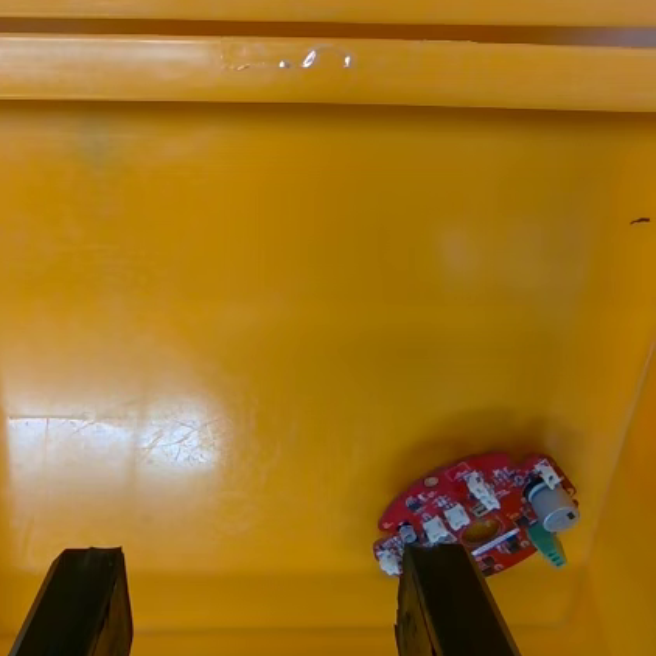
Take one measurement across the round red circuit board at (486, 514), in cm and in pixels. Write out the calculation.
Actual size ≈ 8.2 cm
Edge pixels: (380, 518), (579, 511)
Apparent size = √((579 − 380)² + (518 − 511)²) = 199 px
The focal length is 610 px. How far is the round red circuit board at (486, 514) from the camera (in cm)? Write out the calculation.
Depth = focal length × actual size ÷ apparent size = 610 × 8.2 ÷ 199 = 25.1 cm
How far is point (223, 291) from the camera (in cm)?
23.7
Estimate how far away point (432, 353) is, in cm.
25.1
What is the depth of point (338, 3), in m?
0.141
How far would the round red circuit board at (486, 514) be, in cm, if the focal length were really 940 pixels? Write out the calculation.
Depth = focal length × actual size ÷ apparent size = 940 × 8.2 ÷ 199 = 38.7 cm
